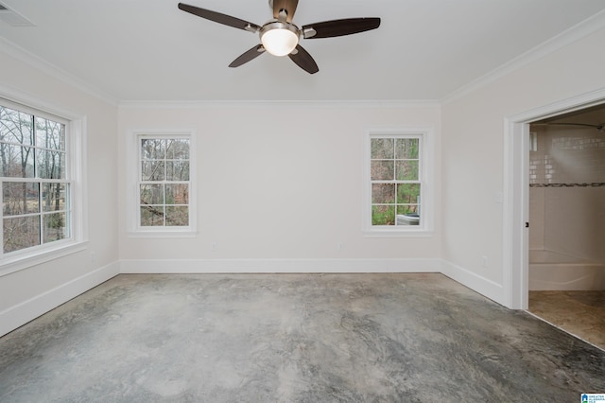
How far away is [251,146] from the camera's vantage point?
158 inches

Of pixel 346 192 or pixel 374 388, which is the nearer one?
pixel 374 388

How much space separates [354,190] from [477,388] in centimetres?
275

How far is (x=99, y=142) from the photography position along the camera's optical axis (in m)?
3.59

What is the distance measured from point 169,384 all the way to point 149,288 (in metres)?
2.05

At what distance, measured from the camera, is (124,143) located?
13.0 feet

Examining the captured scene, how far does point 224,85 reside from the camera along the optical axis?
10.9ft

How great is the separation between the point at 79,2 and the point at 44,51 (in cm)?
110

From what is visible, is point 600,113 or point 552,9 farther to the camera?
point 600,113

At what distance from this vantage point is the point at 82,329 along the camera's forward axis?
2.44 metres

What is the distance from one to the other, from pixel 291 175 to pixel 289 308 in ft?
6.51

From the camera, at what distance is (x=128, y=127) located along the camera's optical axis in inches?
156

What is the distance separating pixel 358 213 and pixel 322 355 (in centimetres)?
237

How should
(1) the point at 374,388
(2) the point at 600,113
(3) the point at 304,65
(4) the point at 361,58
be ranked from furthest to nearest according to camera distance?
(2) the point at 600,113 → (4) the point at 361,58 → (3) the point at 304,65 → (1) the point at 374,388

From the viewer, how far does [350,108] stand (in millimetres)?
3984

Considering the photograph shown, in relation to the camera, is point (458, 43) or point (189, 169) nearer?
point (458, 43)

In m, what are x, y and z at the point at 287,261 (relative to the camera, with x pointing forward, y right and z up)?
(4.05, -0.23, -0.94)

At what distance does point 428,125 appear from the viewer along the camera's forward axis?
4012 millimetres

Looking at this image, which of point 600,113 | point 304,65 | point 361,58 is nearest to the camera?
point 304,65

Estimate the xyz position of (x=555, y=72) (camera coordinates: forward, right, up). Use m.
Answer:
(2.39, 2.35, 1.20)

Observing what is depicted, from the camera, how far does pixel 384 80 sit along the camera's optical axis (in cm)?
321

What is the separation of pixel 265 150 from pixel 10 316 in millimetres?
3262

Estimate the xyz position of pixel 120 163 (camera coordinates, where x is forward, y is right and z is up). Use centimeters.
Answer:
(397, -280, 59)
